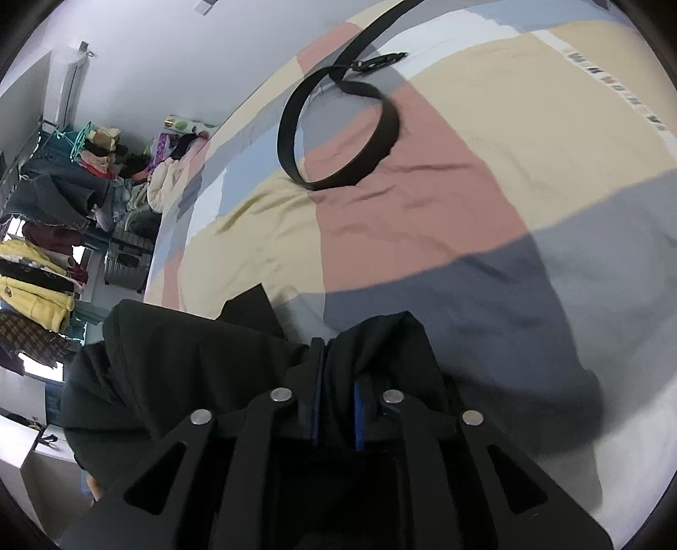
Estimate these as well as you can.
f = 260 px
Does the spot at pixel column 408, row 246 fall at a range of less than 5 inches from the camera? No
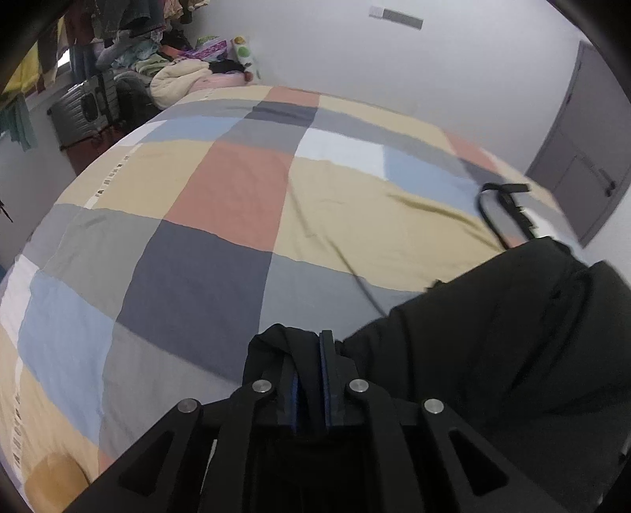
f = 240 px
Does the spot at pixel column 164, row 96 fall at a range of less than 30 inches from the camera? No
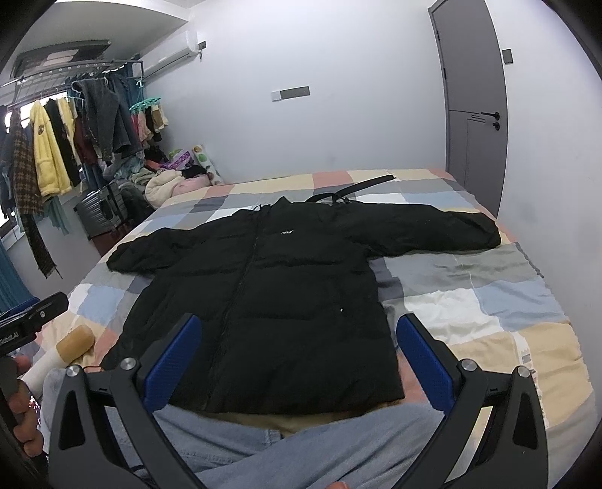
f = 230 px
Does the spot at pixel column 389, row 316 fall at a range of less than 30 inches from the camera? Yes
